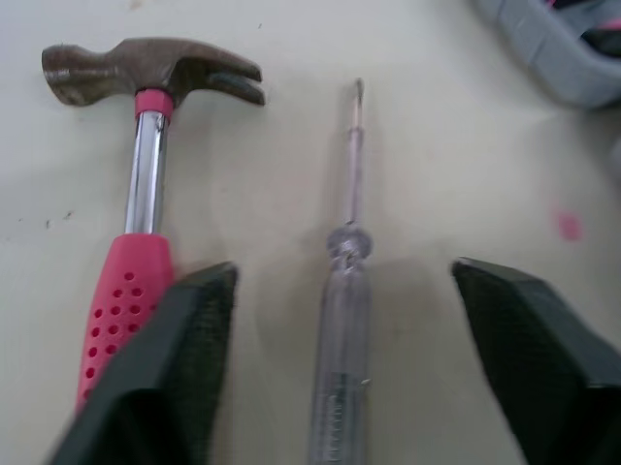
Give me the range from the camera to the point at (446, 265). Reply in plain English.
The point at (446, 265) sits about 4.3 inches away.

what is distance between the point at (416, 199) and the point at (117, 155)
Reply in plain English.
About 3.9 inches apart.

Distance of the point at (335, 89) from the lens? Reply in plain English.
Its depth is about 5.5 inches.

How far is the point at (416, 199) from me, looking through this camera? Reply in plain English.
4.7 inches from the camera.

Less than 3.3 inches from the camera: is that where the point at (117, 155) is? Reply YES or NO.
NO.

What's the distance between the point at (446, 265) and the point at (97, 231)? Reply in plain English.
Just about 4.1 inches.

Judging from the image, how far is the point at (392, 293) from the point at (371, 329)? Reply in plain English.
About 0.5 inches.

How far from the camera would you say the point at (371, 329) is? Reply in plain English.
The camera is 3.9 inches from the point at (371, 329).

